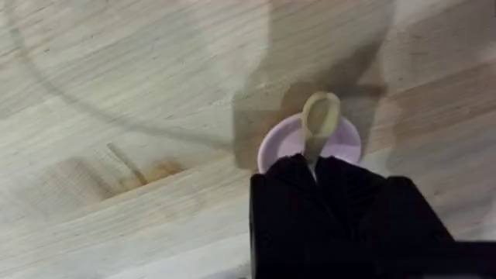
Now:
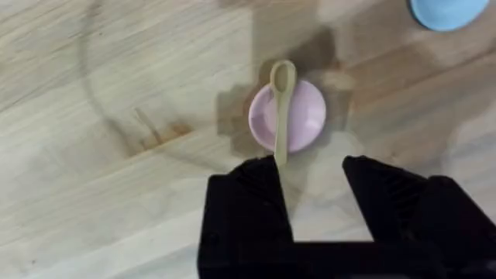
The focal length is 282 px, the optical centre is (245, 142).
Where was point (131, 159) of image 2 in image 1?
[109, 200]
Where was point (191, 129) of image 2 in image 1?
[182, 167]
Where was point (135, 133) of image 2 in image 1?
[111, 172]
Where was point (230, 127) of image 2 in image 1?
[233, 165]
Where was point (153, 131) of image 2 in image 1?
[134, 170]
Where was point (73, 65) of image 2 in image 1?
[16, 91]
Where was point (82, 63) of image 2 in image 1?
[28, 89]
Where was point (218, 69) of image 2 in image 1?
[219, 96]
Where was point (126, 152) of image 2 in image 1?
[102, 193]
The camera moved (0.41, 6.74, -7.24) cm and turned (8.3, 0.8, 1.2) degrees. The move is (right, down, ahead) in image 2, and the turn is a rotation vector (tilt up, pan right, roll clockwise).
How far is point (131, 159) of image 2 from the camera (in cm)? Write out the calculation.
In image 1: (109, 200)
Lens distortion: small
With the camera's turn undone = (109, 200) rotated by (-8.3, -0.8, -1.2) degrees = (100, 248)
Disparity in y = 248 - 159 = 89 px
Pixels from centre = 248 - 142 = 106 px
Depth = (focal length * move down - pixels from centre * move ahead) / disparity = (282 * 6.74 - 106 * (-7.24)) / 89 = (1900.68 - (-767.44)) / 89 = 2668.12 / 89 = 30.0 cm
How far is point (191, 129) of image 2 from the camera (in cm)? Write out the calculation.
In image 1: (182, 167)
Lens distortion: small
With the camera's turn undone = (182, 167) rotated by (-8.3, -0.8, -1.2) degrees = (177, 211)
Disparity in y = 211 - 129 = 82 px
Pixels from centre = 211 - 142 = 69 px
Depth = (focal length * move down - pixels from centre * move ahead) / disparity = (282 * 6.74 - 69 * (-7.24)) / 82 = (1900.68 - (-499.56)) / 82 = 2400.24 / 82 = 29.3 cm
